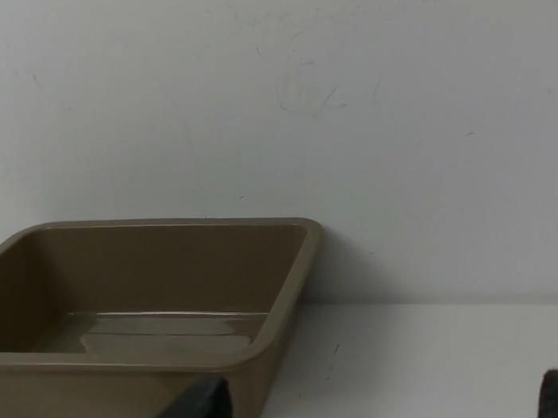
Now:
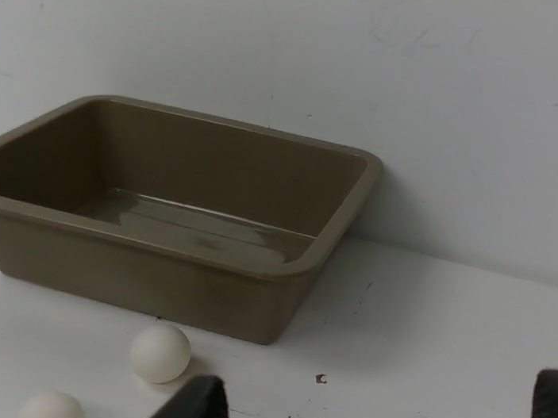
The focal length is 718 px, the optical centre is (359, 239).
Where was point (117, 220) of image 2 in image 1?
[79, 346]
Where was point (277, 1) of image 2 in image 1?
[183, 99]
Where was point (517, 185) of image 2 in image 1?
[453, 217]
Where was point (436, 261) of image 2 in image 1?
[396, 307]
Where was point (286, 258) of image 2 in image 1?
[250, 342]
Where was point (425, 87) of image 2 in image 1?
[342, 146]
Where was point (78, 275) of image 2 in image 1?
[45, 411]
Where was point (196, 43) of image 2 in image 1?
[115, 155]
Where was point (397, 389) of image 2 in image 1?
out of view
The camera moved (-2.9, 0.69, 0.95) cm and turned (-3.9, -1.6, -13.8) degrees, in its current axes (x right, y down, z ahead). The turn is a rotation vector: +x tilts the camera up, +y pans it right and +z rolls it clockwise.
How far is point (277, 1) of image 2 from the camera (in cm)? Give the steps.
In image 1: (183, 99)
Lens distortion: small
Corrected for the turn = (183, 99) rotated by (3.9, 1.6, 13.8) degrees = (246, 13)
Parallax in x = 246 - 277 = -31 px
Pixels from centre = 246 - 359 = -113 px
Depth = (focal length × move right - pixels from centre × move ahead) / parallax = (718 × (-2.9) - (-113) × 0.95) / (-31) = (-2082.2 - (-107.35)) / (-31) = -1974.85 / (-31) = 63.7 cm
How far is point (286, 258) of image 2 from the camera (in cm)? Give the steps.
In image 1: (250, 342)
Lens distortion: small
Corrected for the turn = (250, 342) rotated by (3.9, 1.6, 13.8) degrees = (256, 266)
Parallax in x = 256 - 286 = -30 px
Pixels from centre = 256 - 359 = -103 px
Depth = (focal length × move right - pixels from centre × move ahead) / parallax = (718 × (-2.9) - (-103) × 0.95) / (-30) = (-2082.2 - (-97.85)) / (-30) = -1984.35 / (-30) = 66.1 cm
